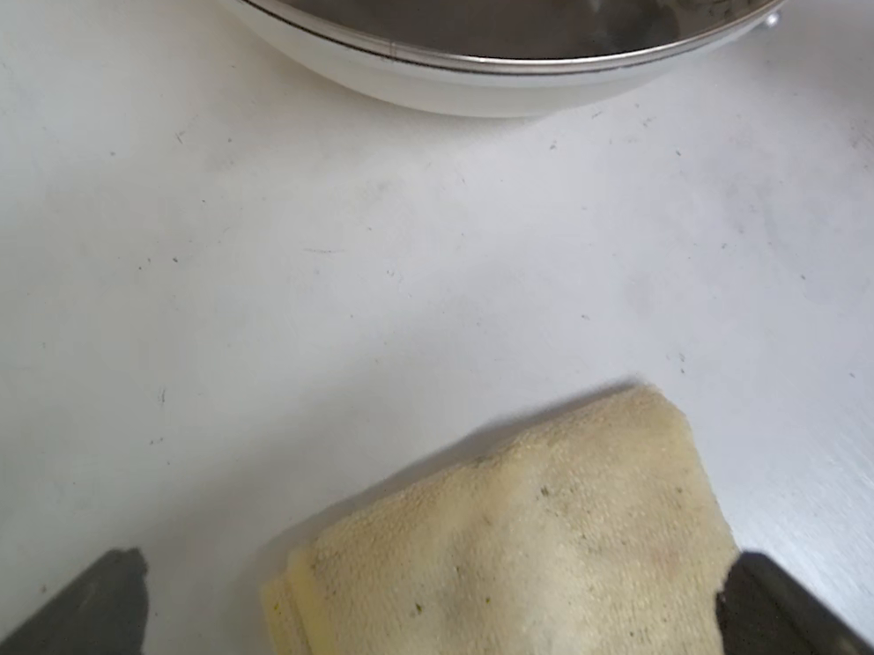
the soft pale yellow cloth at (495, 633) horizontal offset from tool tip: Right 18 millimeters.
Cam-frame gripper up/down to face the soft pale yellow cloth at (495, 633): Down.
TCP approach offset of the soft pale yellow cloth at (495, 633): 47 millimeters.
